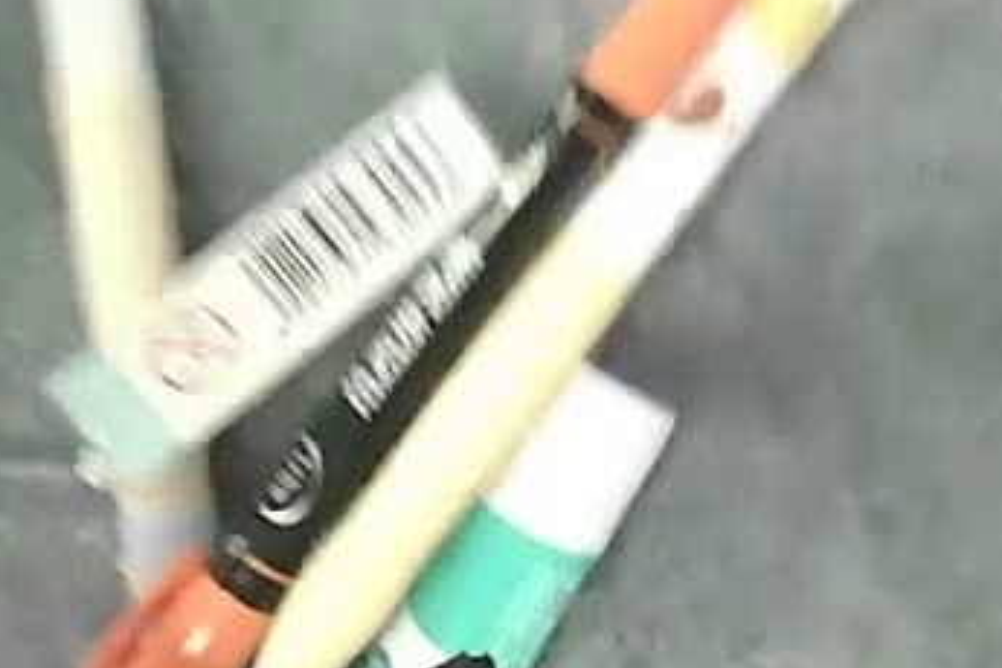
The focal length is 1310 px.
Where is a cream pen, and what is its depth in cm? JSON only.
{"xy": [576, 286], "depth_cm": 15.4}
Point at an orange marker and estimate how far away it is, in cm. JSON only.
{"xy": [169, 660], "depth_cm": 16.6}
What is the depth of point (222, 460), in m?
0.180
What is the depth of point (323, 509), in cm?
16.2
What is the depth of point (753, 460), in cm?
17.9
